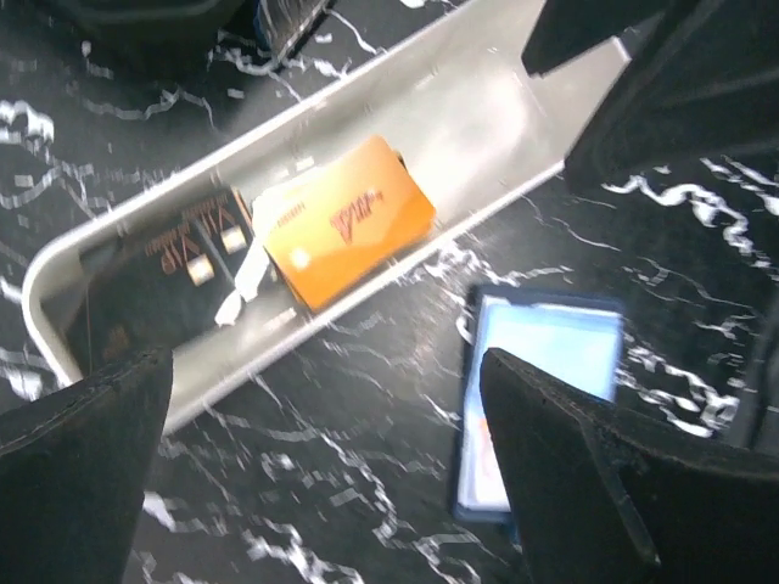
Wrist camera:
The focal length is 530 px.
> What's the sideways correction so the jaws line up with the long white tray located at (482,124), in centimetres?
Approximately 10.5 centimetres to the right.
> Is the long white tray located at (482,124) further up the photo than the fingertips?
Yes.
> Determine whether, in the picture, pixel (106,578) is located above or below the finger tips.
In the picture, pixel (106,578) is below the finger tips.
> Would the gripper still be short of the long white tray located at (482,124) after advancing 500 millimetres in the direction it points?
No
